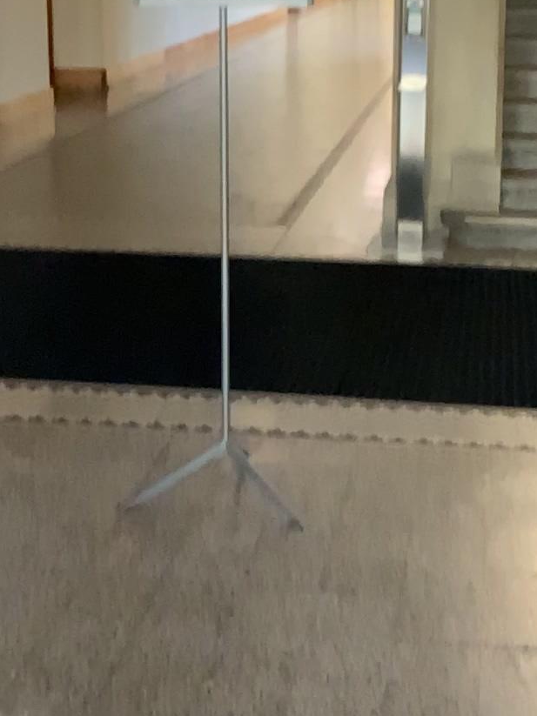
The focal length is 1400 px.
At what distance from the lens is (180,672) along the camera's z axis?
315 cm

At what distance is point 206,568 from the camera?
364cm

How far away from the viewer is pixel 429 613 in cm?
340

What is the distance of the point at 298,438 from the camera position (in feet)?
14.8

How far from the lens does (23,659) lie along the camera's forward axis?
10.5ft

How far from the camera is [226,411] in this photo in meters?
4.67
